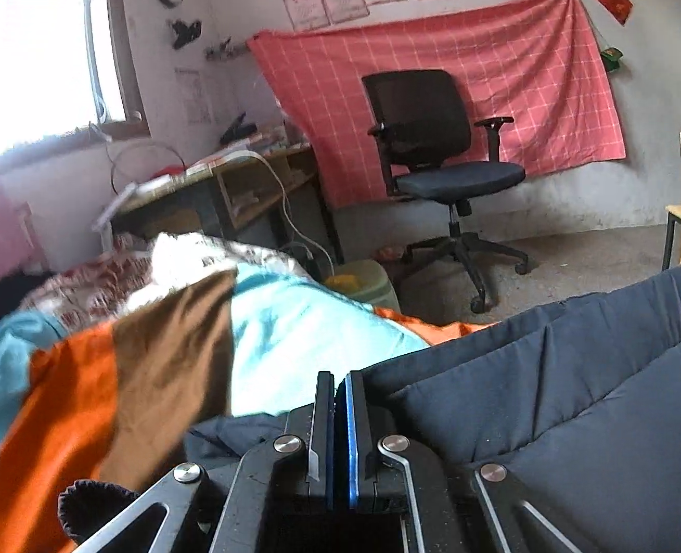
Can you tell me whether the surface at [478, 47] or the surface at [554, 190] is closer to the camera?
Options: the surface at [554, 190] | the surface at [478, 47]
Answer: the surface at [478, 47]
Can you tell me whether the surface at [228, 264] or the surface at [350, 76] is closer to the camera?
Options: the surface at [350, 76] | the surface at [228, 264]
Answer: the surface at [228, 264]
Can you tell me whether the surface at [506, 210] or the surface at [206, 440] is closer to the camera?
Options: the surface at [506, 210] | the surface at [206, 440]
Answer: the surface at [206, 440]
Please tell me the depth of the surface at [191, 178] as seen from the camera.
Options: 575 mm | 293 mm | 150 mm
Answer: 575 mm
